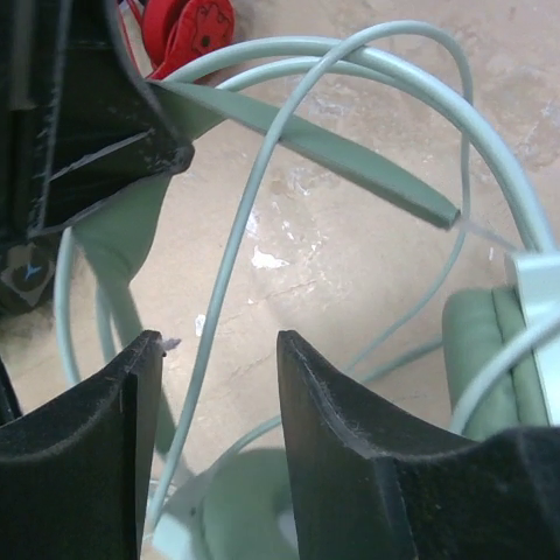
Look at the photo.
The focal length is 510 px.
To place the teal cat-eared headphones at (546, 344) at the red headphones at (188, 26), the robot would have to move it horizontally to the left in the image.
versus the red headphones at (188, 26), the teal cat-eared headphones at (546, 344) in camera depth: closer
Vertical direction in the photo, the teal cat-eared headphones at (546, 344) to the red headphones at (188, 26): up.
